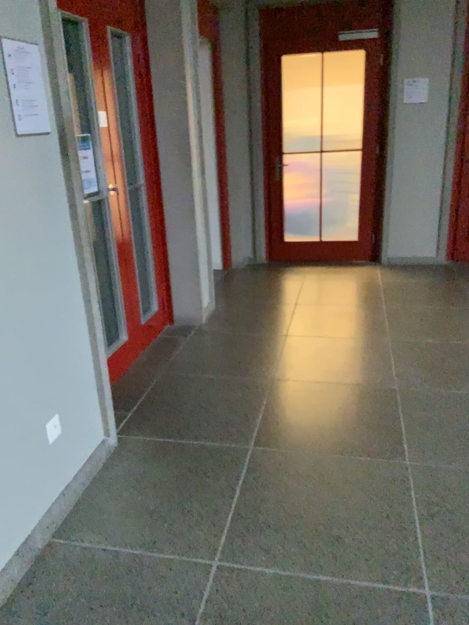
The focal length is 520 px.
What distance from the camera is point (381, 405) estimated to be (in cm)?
270

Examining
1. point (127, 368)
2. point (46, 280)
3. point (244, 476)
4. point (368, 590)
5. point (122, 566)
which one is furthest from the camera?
point (127, 368)

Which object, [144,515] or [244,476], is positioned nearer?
[144,515]

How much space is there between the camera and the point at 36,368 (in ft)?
6.15

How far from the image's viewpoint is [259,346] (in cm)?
348

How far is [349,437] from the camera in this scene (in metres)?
2.45

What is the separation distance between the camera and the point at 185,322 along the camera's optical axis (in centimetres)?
393

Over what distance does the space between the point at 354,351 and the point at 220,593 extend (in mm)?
1964

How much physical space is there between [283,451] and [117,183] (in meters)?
1.79

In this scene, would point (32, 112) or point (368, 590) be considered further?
point (32, 112)

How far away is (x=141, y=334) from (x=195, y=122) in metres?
1.53

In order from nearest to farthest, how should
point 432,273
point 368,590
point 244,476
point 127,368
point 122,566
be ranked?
point 368,590, point 122,566, point 244,476, point 127,368, point 432,273

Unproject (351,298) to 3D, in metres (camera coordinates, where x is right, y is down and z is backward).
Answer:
(0.98, -0.06, -4.34)

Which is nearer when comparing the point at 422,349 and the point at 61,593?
the point at 61,593

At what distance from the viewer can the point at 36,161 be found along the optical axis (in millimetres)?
1836

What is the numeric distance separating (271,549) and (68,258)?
1.33 meters

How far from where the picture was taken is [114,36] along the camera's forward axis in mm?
2969

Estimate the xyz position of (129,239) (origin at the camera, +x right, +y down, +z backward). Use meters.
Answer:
(-0.66, -0.42, -3.33)

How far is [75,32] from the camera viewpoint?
2.56 metres

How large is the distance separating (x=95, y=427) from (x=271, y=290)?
2591mm

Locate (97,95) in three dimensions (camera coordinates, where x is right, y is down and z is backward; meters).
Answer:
(-0.73, -1.13, -2.81)

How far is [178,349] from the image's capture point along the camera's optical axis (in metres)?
3.52

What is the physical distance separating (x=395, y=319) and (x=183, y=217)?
171cm
